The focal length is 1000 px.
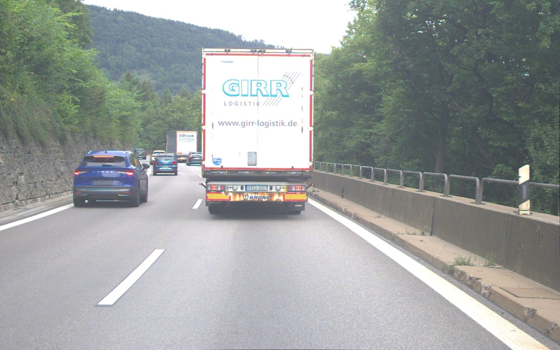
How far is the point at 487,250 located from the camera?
46.6 ft

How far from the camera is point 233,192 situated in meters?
22.4

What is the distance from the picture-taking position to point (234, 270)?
43.5 feet

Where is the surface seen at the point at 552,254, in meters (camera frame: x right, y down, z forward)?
(3.02, 0.91, 11.01)

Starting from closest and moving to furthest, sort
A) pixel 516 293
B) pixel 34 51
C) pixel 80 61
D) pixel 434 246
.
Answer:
1. pixel 516 293
2. pixel 434 246
3. pixel 34 51
4. pixel 80 61

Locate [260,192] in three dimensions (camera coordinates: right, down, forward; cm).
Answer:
(-40, 47, 2240)

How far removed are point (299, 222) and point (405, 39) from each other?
70.8 ft

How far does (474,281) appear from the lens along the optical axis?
1176 centimetres

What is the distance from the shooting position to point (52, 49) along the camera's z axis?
3423 cm

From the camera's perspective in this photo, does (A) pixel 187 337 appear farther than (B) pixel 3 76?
No

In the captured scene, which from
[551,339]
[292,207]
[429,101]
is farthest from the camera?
[429,101]

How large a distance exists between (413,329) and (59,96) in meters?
28.3

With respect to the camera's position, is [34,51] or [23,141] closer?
[23,141]

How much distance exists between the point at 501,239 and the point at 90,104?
3216cm

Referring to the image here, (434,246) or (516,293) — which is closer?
(516,293)

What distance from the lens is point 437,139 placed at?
46819mm

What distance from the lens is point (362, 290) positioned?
11319 mm

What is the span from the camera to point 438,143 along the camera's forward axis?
173 ft

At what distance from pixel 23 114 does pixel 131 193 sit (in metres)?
4.14

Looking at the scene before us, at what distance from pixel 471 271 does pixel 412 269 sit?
4.04ft

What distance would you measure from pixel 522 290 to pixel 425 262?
347cm

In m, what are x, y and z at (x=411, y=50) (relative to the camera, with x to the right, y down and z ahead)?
(6.49, -5.85, 48.43)

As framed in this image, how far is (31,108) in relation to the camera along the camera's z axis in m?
29.8
